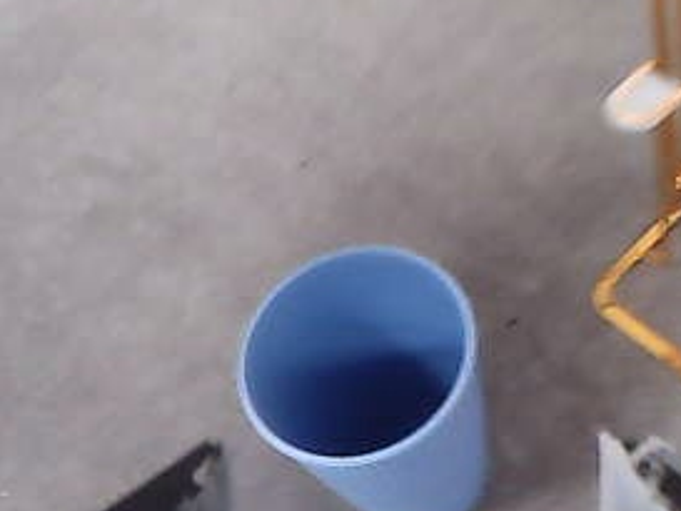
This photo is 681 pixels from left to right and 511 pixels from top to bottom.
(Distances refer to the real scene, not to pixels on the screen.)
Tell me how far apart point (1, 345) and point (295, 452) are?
0.786ft

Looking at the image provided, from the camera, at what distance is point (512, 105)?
1.810 ft

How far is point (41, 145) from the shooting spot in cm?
61.7

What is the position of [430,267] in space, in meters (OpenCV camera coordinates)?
(0.031, 0.004, 0.389)

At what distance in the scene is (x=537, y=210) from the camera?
51.6cm

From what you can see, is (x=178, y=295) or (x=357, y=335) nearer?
(x=357, y=335)

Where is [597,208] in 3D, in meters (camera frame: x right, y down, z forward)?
(0.118, -0.022, 0.508)

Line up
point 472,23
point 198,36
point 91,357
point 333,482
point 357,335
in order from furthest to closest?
point 198,36, point 472,23, point 91,357, point 357,335, point 333,482

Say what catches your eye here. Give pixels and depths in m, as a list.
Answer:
- upright cup (362, 382): 0.454 m

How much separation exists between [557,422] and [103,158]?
11.16 inches

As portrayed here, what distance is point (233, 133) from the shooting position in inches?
23.20

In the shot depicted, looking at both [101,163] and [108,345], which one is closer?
[108,345]

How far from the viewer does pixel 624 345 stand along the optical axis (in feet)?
1.537

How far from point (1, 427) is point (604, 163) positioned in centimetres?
30.2

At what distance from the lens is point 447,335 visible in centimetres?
41.9

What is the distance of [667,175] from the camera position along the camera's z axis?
468 mm

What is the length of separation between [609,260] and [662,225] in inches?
1.11

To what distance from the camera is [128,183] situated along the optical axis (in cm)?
58.9
